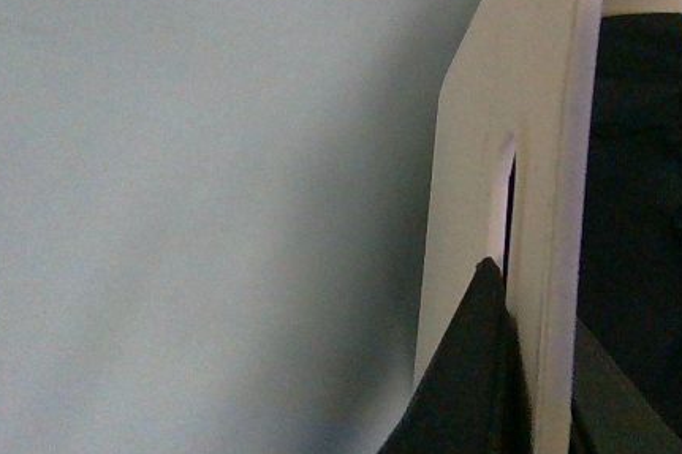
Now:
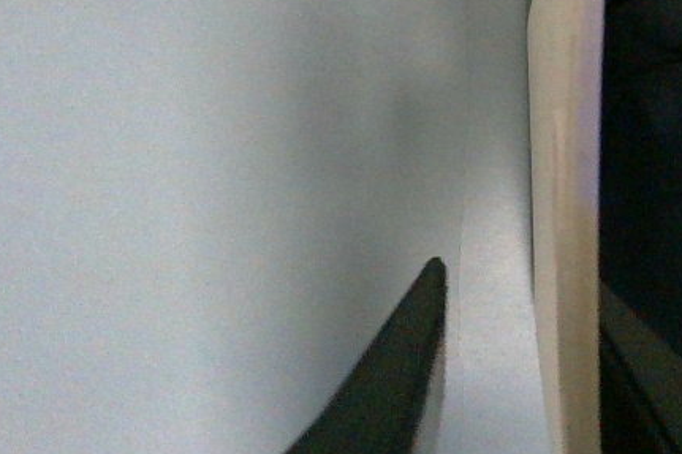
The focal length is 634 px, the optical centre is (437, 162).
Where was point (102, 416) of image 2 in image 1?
out of view
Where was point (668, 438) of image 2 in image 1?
on the gripper
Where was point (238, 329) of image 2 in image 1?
out of view
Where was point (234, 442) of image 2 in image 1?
out of view
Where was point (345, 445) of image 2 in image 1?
on the gripper
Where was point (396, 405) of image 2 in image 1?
on the gripper
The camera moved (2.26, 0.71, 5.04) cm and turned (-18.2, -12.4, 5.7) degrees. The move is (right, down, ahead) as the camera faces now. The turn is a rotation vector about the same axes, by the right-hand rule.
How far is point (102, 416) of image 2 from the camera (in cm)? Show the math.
Same point in image 1: out of view, so can't triangulate
Depth ≈ 30.6 cm
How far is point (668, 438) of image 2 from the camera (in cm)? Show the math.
Same point in image 1: it moves with the camera, so can't triangulate
Depth ≈ 6.5 cm
